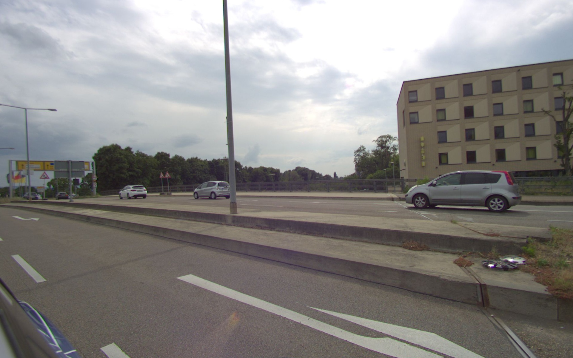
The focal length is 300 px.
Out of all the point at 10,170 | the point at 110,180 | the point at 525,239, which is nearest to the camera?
the point at 525,239

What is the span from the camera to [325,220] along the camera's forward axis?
7.08m

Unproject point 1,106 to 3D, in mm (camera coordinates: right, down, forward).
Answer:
(-29682, -7326, 31544)

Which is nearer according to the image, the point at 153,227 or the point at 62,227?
the point at 153,227

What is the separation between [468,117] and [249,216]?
126 feet

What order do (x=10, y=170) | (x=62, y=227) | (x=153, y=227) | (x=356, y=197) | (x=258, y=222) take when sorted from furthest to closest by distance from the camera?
1. (x=10, y=170)
2. (x=356, y=197)
3. (x=62, y=227)
4. (x=153, y=227)
5. (x=258, y=222)

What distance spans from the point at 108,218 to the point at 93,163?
67.9 m

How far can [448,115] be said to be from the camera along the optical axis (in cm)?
3788

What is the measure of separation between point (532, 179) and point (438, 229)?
284 inches

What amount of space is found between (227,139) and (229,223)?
251cm

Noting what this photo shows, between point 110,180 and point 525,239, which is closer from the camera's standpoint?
point 525,239

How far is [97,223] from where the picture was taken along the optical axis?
492 inches

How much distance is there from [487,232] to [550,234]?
0.87 metres

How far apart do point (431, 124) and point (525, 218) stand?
110 feet

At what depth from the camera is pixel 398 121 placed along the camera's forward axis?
157 feet

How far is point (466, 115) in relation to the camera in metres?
40.3

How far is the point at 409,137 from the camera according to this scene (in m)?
39.2

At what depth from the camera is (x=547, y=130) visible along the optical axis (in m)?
34.8

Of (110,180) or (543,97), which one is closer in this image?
(543,97)

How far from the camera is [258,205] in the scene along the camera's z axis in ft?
55.6

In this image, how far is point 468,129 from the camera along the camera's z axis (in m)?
37.3

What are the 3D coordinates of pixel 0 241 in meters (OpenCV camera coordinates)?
(-8.50, 1.87, 8.98)

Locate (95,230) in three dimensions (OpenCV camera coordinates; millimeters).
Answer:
(-6724, 1849, 10759)
